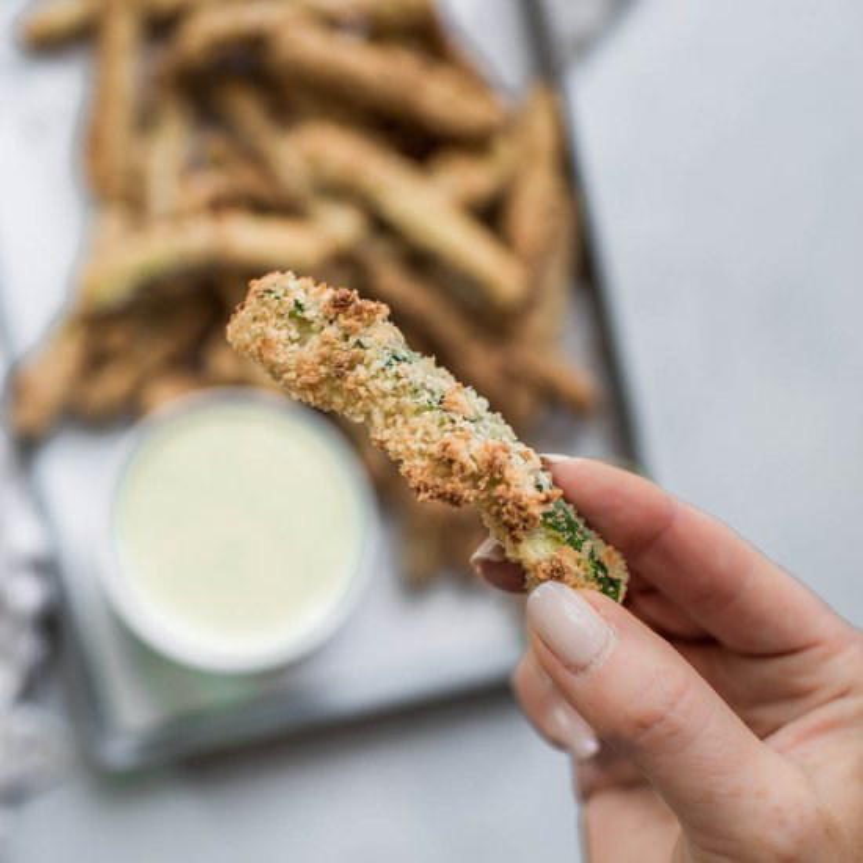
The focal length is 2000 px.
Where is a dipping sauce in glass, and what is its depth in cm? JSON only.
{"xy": [239, 531], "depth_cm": 54.1}
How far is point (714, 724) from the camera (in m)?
0.364
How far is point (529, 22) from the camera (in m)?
0.599
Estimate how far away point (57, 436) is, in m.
0.573
